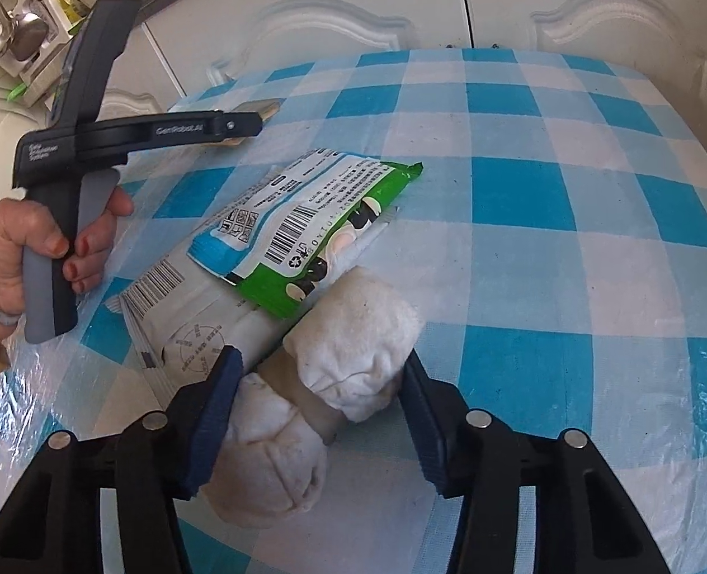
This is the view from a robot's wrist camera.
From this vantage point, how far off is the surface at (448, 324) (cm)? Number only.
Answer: 14
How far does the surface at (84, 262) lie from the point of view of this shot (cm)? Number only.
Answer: 16
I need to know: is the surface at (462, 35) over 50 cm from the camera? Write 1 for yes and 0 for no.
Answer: 0
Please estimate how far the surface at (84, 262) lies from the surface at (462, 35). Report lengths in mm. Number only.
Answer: 403
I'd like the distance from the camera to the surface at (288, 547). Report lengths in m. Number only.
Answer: 0.10
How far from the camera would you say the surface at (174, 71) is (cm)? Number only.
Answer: 38
